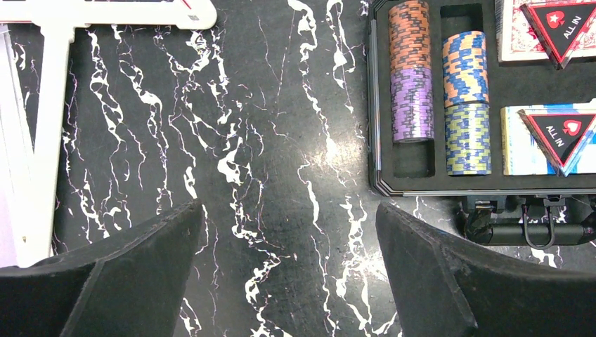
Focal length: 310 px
Prompt: Estimate how much forward motion is left before the fingertips draw even with the black case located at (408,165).
Response: 128 mm.

Prompt: does the triangle located at (561,131) fall within 400 mm of gripper tips
Response: Yes.

Prompt: Camera view: the black case left or right of the gripper?
Response: Right.

